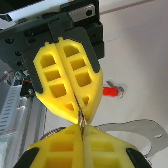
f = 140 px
fingertips → the red key at (x=111, y=91) ... 9.4 inches
fingertips → the silver tag at (x=142, y=133) ... 7.9 inches
